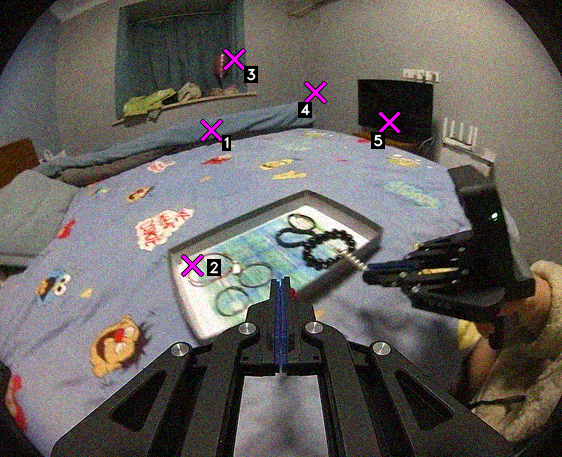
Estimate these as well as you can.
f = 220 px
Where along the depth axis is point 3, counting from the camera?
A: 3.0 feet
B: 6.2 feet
B
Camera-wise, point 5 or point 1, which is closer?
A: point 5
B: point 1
B
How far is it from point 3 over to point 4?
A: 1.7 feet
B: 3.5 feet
B
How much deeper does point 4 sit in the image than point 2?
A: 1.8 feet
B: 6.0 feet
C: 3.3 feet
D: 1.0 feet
B
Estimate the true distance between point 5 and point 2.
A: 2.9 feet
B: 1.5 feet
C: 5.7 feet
C
